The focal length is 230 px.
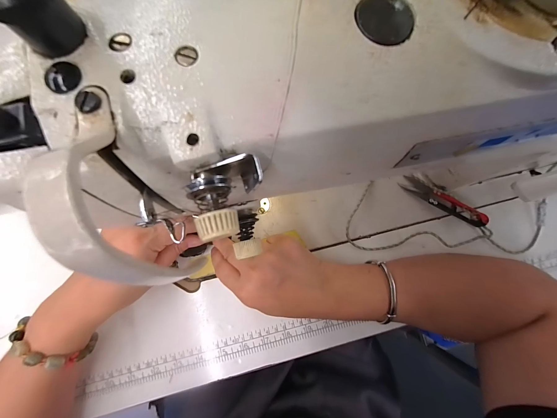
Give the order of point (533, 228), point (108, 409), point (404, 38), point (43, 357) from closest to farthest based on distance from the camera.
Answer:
point (404, 38) < point (43, 357) < point (108, 409) < point (533, 228)

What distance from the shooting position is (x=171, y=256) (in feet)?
0.80

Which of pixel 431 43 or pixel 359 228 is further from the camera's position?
pixel 359 228

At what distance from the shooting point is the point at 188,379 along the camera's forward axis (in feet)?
0.86

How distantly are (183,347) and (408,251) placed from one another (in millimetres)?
290

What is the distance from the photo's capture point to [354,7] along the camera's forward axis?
0.277 feet

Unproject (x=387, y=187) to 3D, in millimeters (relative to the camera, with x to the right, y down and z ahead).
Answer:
(143, -28, 308)

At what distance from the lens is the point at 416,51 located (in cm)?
8.4

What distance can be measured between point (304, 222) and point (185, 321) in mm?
184

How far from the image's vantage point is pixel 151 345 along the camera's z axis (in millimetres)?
269

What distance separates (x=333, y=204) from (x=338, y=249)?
0.185 ft

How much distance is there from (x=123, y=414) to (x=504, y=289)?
762mm

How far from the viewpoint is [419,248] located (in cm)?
29.2

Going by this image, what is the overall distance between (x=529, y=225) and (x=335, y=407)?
35.2 centimetres

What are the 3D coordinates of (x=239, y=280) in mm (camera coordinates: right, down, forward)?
(-37, 68, 224)

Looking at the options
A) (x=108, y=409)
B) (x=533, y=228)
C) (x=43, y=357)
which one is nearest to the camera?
(x=43, y=357)

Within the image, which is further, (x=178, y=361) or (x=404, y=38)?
(x=178, y=361)

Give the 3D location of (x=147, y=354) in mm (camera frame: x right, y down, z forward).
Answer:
(-149, 165, 267)

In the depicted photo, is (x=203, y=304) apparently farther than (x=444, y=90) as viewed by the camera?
Yes

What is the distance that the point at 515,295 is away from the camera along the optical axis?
0.22 m

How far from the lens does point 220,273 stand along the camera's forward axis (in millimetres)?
243

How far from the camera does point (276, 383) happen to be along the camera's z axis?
1.171 feet

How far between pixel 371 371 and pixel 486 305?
0.29m
